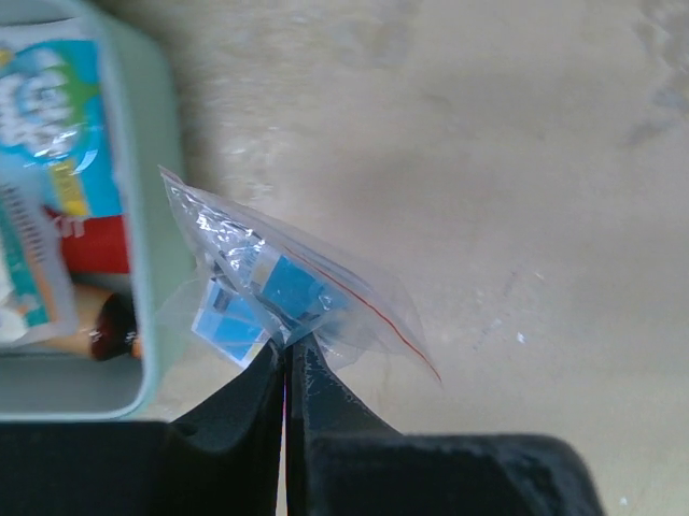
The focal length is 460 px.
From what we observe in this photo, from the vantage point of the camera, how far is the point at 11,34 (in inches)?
9.15

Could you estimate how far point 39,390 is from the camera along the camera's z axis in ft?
0.89

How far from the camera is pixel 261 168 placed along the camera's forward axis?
0.971ft

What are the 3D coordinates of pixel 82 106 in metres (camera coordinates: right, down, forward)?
(-0.133, -0.077, 0.227)

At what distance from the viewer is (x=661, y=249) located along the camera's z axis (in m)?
0.32

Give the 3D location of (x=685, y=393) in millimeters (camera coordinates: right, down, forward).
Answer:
(244, 98, 342)

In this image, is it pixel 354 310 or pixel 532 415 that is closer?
pixel 354 310

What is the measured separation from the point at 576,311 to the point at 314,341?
0.822 feet

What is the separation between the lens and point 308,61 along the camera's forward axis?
0.28 m

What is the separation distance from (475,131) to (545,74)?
0.170ft

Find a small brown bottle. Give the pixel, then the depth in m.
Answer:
(109, 328), 0.270 m

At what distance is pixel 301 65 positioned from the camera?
0.28m

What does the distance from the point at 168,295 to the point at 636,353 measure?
1.041 feet

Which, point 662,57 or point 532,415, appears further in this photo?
point 532,415

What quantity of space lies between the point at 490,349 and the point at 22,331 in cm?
30.1

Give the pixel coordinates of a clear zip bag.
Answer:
(286, 290)

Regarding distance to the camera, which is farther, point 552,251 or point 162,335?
point 552,251

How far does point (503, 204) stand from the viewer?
305 millimetres

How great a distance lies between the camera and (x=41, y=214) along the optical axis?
9.75 inches
